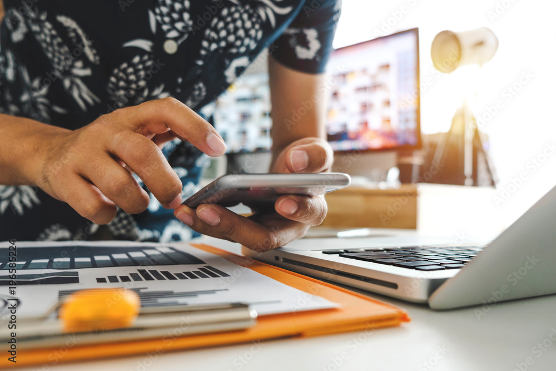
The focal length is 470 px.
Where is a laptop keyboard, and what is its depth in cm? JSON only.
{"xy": [413, 256], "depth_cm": 39.7}
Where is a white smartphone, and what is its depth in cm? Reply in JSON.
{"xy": [266, 187], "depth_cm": 35.3}
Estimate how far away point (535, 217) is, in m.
0.289
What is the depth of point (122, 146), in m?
0.394
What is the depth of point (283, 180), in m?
0.347
